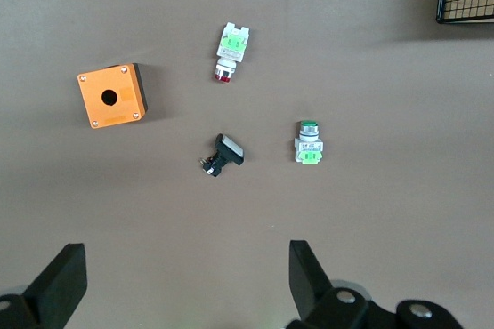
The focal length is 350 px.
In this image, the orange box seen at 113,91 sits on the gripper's left.
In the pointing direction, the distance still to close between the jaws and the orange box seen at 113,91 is 32cm.
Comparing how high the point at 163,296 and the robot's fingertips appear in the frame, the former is lower.
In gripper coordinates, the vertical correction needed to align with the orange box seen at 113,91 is 7cm up.
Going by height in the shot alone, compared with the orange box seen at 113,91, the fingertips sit lower.
